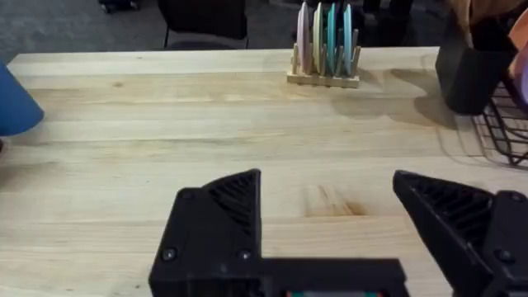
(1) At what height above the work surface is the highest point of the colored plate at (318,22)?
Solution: 11.9cm
